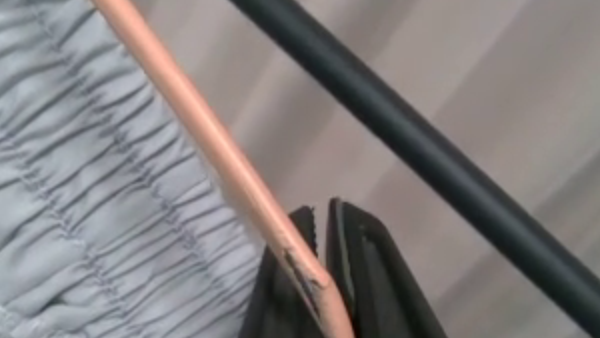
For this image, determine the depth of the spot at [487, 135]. 100.0 cm
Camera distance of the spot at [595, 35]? 90.3 cm
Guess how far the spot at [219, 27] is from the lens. 121.6 cm
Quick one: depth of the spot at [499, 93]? 98.0 cm
